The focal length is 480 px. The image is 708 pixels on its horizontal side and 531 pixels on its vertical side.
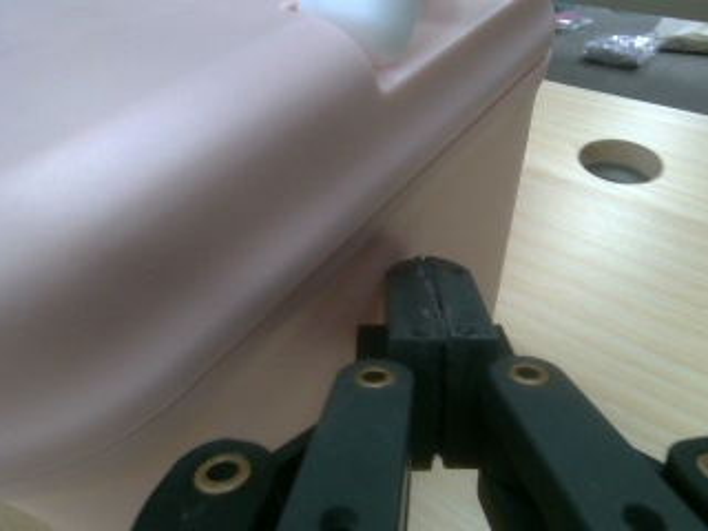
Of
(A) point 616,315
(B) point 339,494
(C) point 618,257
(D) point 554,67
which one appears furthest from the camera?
(D) point 554,67

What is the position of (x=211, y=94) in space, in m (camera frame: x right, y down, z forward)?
(-0.021, -0.025, 0.071)

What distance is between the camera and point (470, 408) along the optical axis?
0.254 feet

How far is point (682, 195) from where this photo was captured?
10.51 inches

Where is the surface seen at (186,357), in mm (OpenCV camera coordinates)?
(-24, 13, 70)

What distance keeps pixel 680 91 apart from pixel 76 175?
1.97 m

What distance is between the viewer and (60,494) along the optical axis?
0.07m

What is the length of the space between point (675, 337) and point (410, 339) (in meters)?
0.18

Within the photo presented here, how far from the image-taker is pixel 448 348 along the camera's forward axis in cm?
7.7

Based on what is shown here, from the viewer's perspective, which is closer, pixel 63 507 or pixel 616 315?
pixel 63 507

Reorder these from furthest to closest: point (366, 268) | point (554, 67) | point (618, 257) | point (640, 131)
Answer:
1. point (554, 67)
2. point (640, 131)
3. point (618, 257)
4. point (366, 268)

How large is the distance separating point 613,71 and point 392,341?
2.03 metres

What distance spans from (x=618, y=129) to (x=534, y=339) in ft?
0.63

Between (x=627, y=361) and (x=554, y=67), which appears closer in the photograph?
(x=627, y=361)

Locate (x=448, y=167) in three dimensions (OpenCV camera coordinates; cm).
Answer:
(2.2, -2.3, 11.1)

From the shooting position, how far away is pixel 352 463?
5.4cm

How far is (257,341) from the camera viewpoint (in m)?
0.08

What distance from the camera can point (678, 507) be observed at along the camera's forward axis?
0.05 m

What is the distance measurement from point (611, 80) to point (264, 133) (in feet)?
6.44

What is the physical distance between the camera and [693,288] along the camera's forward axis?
0.22 m

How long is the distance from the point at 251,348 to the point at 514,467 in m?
0.04

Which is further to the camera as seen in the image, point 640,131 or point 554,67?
point 554,67

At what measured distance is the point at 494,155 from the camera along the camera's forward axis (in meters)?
0.14
